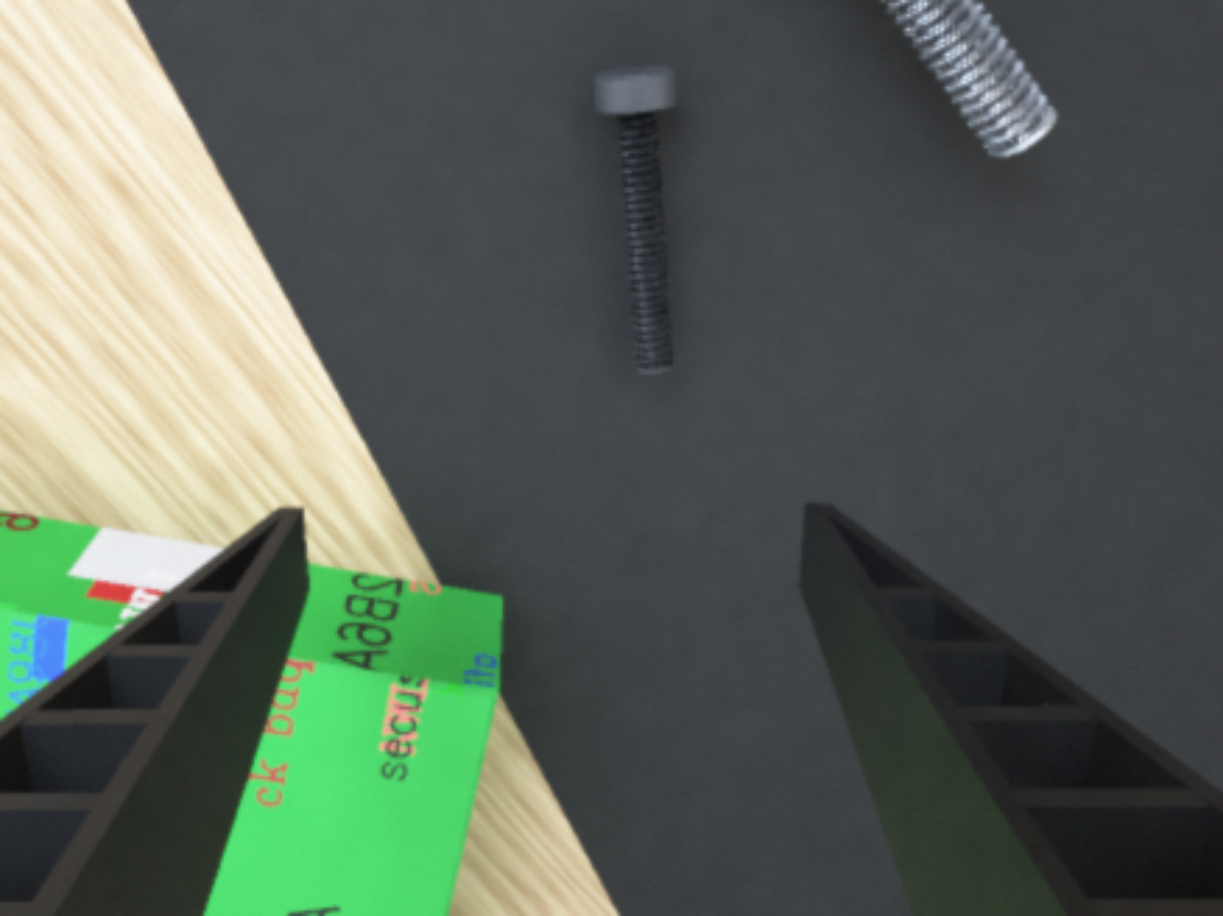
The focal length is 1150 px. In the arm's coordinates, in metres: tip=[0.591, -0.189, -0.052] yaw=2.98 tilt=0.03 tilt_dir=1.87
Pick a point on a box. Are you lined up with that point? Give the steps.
Box: pixel (322, 783)
Where the gripper would land: (548, 413)
Gap right in the image ≈ -0.034 m
Gap up in the image ≈ -0.047 m
Image right, in the arm's axes = (cos(yaw), sin(yaw)) = (cos(2.98), sin(2.98)) = (-0.987, 0.161)
Image up, in the arm's axes = (-sin(yaw), cos(yaw)) = (-0.161, -0.987)
Move = gap right × image right + gap up × image up = -0.034 × (-0.987, 0.161) + (-0.047) × (-0.161, -0.987) = (0.041, 0.041) m
New position = tip + move = (0.591, -0.189) + (0.041, 0.041) = (0.632, -0.148) m
Distance to move = √(0.041² + 0.041²) = 0.058 m
Lined up (within 0.02 m)? 0.058 ≥ 0.02, so no
